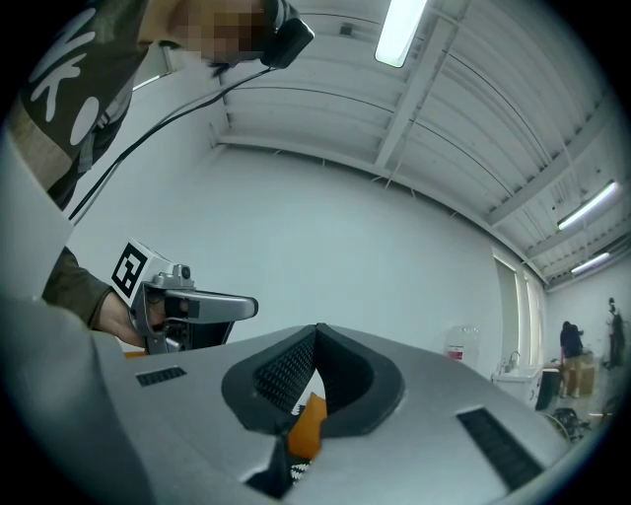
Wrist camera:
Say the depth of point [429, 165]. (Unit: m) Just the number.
1.21

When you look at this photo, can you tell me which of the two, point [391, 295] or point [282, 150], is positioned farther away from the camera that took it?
point [282, 150]

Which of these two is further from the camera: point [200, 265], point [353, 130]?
point [353, 130]

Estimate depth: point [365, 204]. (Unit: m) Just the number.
1.30

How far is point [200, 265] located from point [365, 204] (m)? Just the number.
1.44

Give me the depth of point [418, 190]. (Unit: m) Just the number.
1.35

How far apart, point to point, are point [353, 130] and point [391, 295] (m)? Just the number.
1.49

